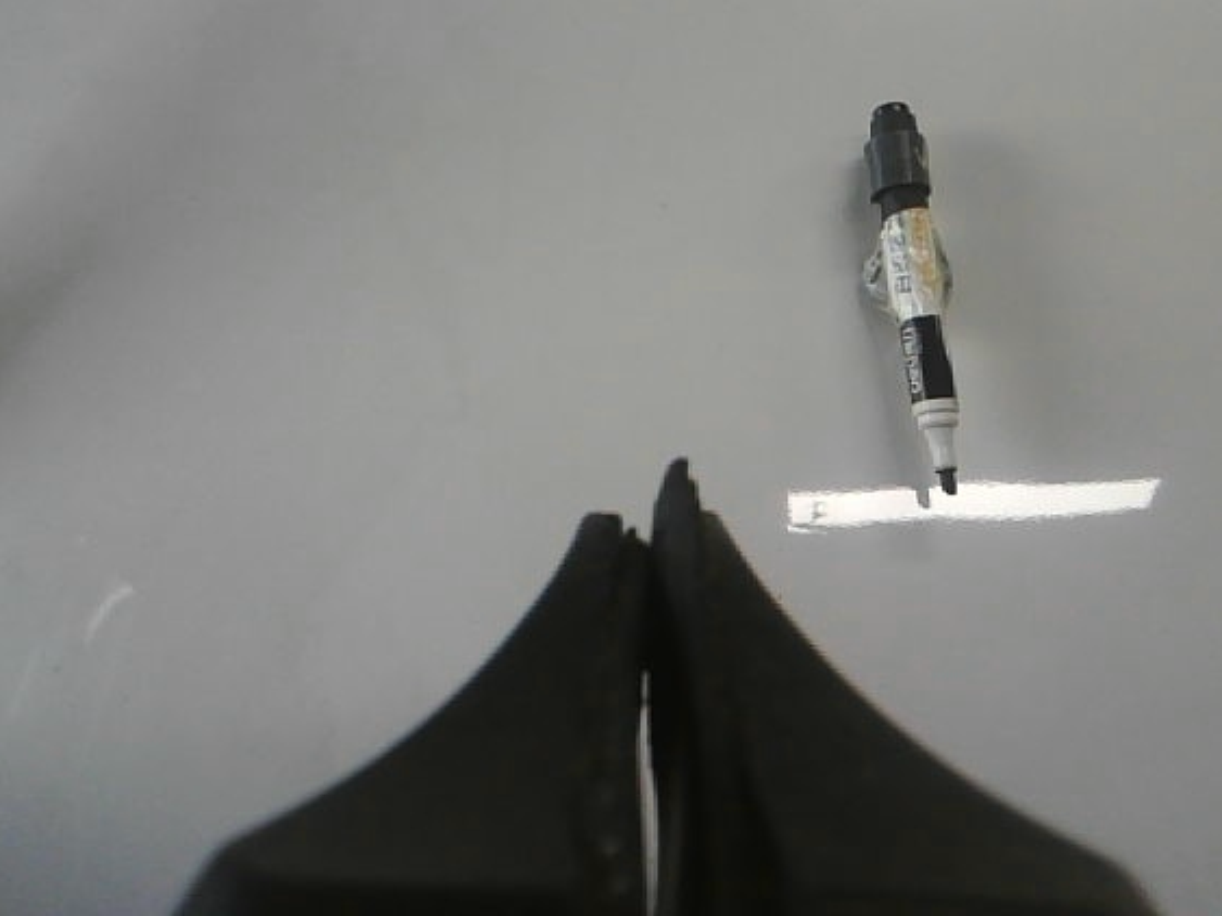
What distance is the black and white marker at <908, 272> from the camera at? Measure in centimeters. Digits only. 36
